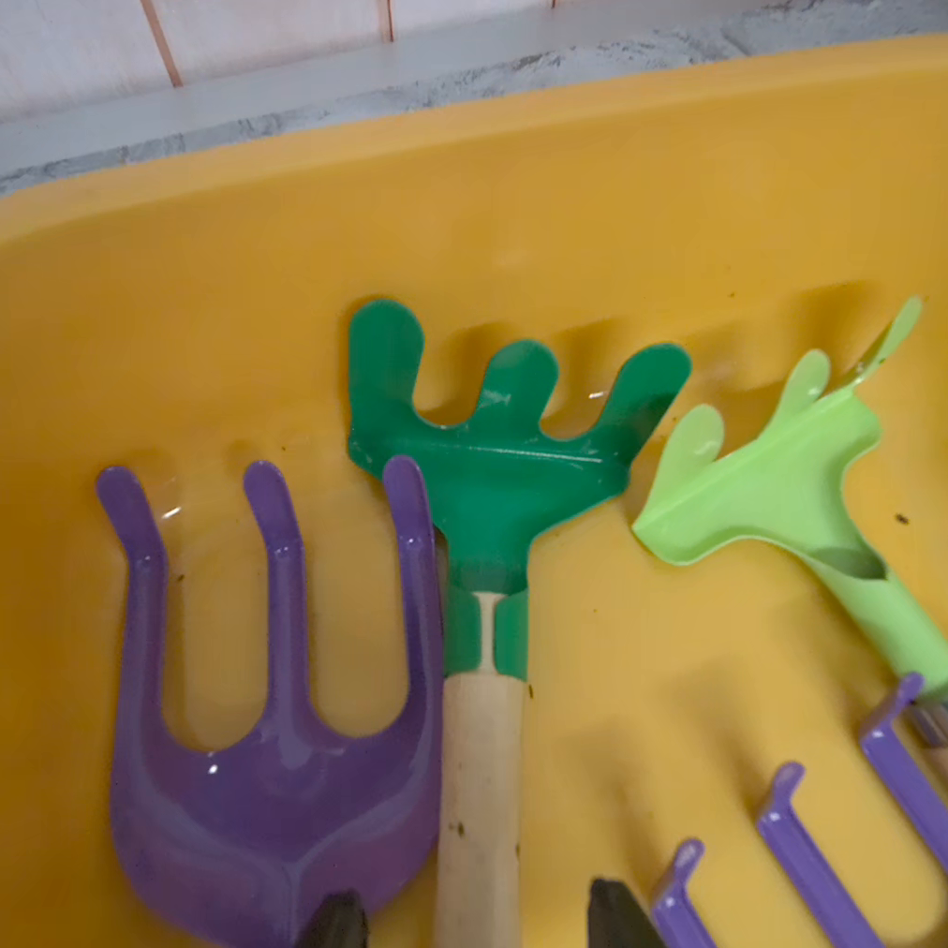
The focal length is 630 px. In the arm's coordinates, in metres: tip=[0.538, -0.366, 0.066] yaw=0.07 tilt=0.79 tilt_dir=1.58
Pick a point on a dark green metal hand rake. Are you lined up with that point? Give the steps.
Dark green metal hand rake: pixel (496, 467)
Where the gripper would land if lowered straight down: (470, 883)
Gap right in the image ≈ 0.006 m
Gap up in the image ≈ 0.082 m
Image right, in the arm's axes = (cos(yaw), sin(yaw)) = (cos(0.07), sin(0.07)) = (0.998, 0.070)
Image up, in the arm's axes = (-sin(yaw), cos(yaw)) = (-0.070, 0.998)
Move = gap right × image right + gap up × image up = 0.006 × (0.998, 0.070) + 0.082 × (-0.070, 0.998) = (0.000, 0.082) m
Goal = tip + move = (0.538, -0.366) + (0.000, 0.082) = (0.538, -0.284) m
Distance to move = √(0.000² + 0.082²) = 0.082 m
Lined up (within 0.02 m)? 0.082 ≥ 0.02, so no
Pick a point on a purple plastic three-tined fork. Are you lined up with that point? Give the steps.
Purple plastic three-tined fork: pixel (274, 788)
Where the gripper would land if lowered straight down: (470, 883)
Gap right in the image ≈ -0.040 m
Gap up in the image ≈ 0.016 m
Image right, in the arm's axes = (cos(yaw), sin(yaw)) = (cos(0.07), sin(0.07)) = (0.998, 0.070)
Image up, in the arm's axes = (-sin(yaw), cos(yaw)) = (-0.070, 0.998)
Move = gap right × image right + gap up × image up = -0.040 × (0.998, 0.070) + 0.016 × (-0.070, 0.998) = (-0.041, 0.013) m
Goal = tip + move = (0.538, -0.366) + (-0.041, 0.013) = (0.497, -0.353) m
Distance to move = √((-0.041)² + 0.013²) = 0.043 m
Lined up (within 0.02 m)? 0.043 ≥ 0.02, so no
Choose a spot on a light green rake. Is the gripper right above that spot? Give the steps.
Light green rake: pixel (759, 486)
Where the gripper would land if lowered straight down: (470, 883)
Gap right in the image ≈ 0.069 m
Gap up in the image ≈ 0.078 m
Image right, in the arm's axes = (cos(yaw), sin(yaw)) = (cos(0.07), sin(0.07)) = (0.998, 0.070)
Image up, in the arm's axes = (-sin(yaw), cos(yaw)) = (-0.070, 0.998)
Move = gap right × image right + gap up × image up = 0.069 × (0.998, 0.070) + 0.078 × (-0.070, 0.998) = (0.063, 0.083) m
Goal = tip + move = (0.538, -0.366) + (0.063, 0.083) = (0.601, -0.283) m
Distance to move = √(0.063² + 0.083²) = 0.104 m
Lined up (within 0.02 m)? 0.104 ≥ 0.02, so no
